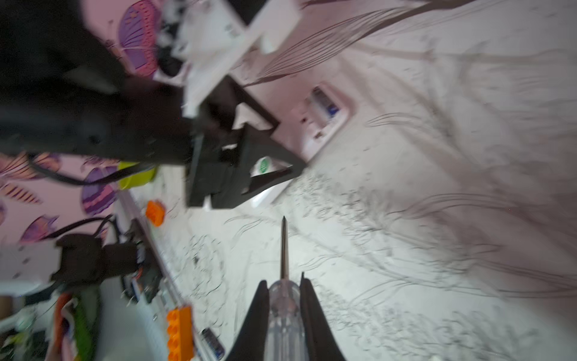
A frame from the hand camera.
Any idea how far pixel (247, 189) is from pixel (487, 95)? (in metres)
0.174

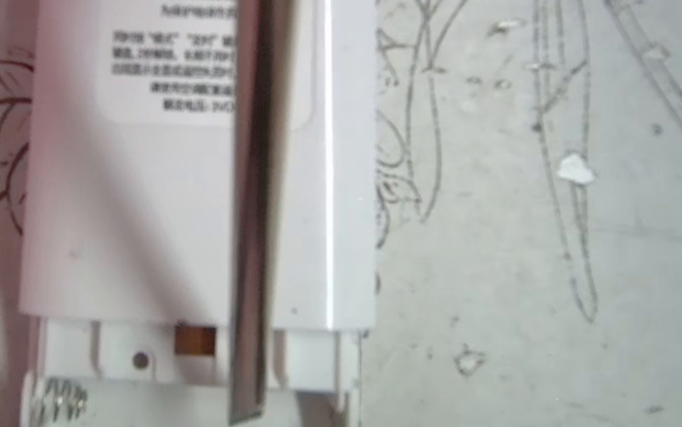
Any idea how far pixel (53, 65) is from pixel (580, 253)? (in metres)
0.095

